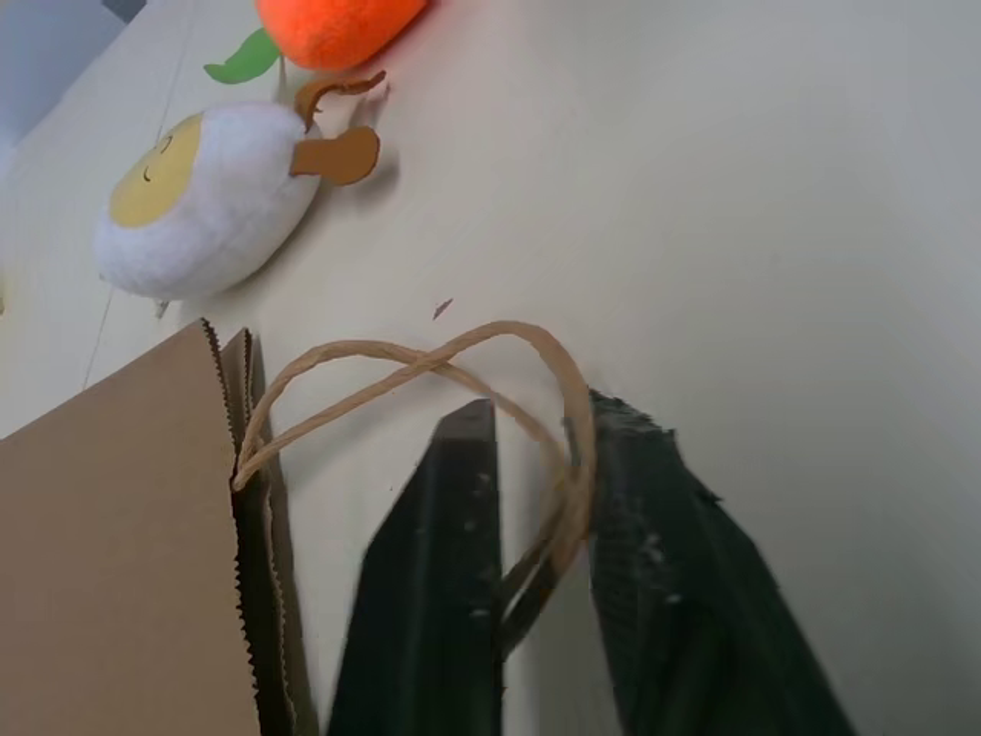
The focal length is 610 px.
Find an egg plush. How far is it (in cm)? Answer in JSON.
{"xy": [203, 210], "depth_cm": 18.6}
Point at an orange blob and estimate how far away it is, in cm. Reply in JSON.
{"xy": [322, 34], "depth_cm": 20.8}
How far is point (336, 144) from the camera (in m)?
0.18
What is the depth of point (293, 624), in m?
0.13
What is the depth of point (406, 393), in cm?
14.0
